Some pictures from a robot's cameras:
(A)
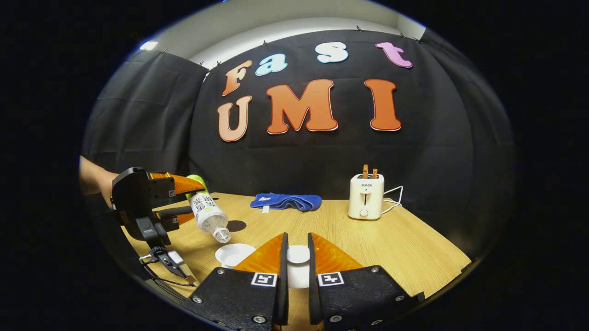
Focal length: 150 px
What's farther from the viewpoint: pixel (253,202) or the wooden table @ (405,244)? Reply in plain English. Of pixel (253,202) and the wooden table @ (405,244), the camera is farther from pixel (253,202).
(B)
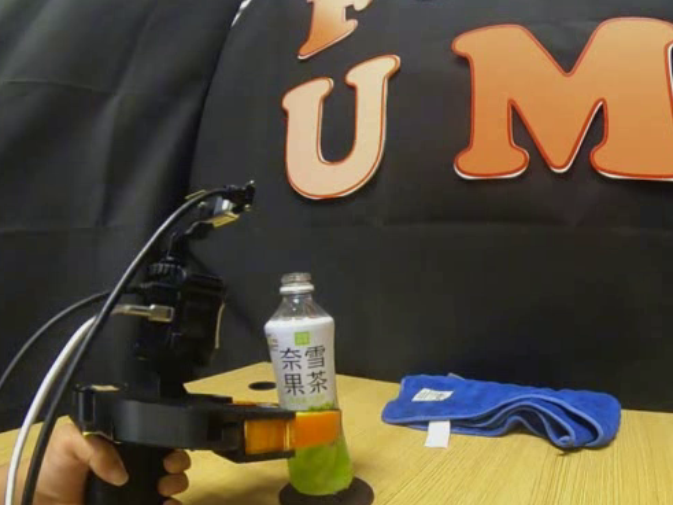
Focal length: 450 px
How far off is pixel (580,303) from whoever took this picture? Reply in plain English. Pixel (580,303) is at a depth of 21.1 inches.
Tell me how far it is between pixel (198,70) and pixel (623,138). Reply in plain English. The distance of pixel (198,70) from pixel (623,138) is about 42.6 inches.
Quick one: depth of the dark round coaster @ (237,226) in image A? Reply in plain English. Seen from the camera, the dark round coaster @ (237,226) in image A lies at a depth of 17.6 inches.
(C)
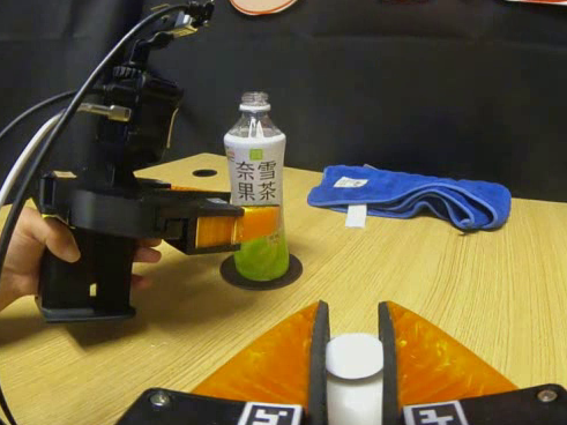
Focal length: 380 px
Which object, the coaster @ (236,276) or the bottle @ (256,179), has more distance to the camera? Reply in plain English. Between the coaster @ (236,276) and the bottle @ (256,179), the one lying at greater depth is the coaster.
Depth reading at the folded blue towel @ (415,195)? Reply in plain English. The image puts the folded blue towel @ (415,195) at a depth of 21.4 inches.
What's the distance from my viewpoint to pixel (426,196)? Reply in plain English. The distance between the lens and pixel (426,196) is 21.2 inches.
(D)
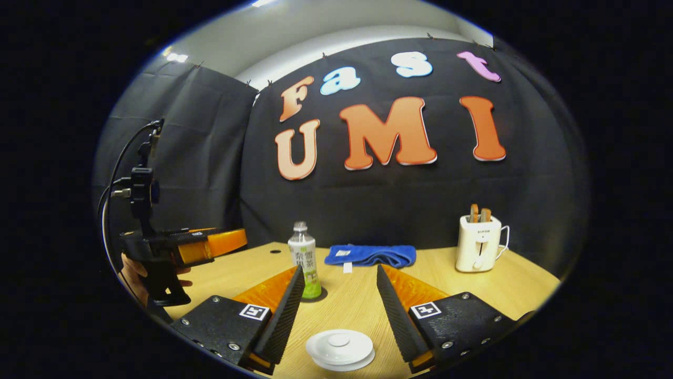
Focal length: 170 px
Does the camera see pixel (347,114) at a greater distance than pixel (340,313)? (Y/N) Y
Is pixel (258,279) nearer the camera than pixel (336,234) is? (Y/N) Y
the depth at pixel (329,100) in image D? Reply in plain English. Measured from the camera, pixel (329,100) in image D is 28.0 inches away.
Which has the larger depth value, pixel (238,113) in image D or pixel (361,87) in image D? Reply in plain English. Seen from the camera, of pixel (238,113) in image D and pixel (361,87) in image D the further one is pixel (238,113) in image D.
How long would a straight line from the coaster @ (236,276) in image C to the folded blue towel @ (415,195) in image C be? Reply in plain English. The 3D distance between the coaster @ (236,276) in image C and the folded blue towel @ (415,195) in image C comes to 12.2 inches.
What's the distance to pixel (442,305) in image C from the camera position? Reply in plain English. Pixel (442,305) in image C is at a depth of 13.1 inches.
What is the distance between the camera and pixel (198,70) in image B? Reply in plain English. The distance from the camera to pixel (198,70) in image B is 43.6 inches.
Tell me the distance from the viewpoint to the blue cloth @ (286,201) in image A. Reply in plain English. The image puts the blue cloth @ (286,201) in image A at a depth of 25.4 inches.
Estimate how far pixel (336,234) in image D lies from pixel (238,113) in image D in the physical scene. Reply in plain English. The direct distance between pixel (238,113) in image D and pixel (336,234) in image D works out to 45.9 inches.
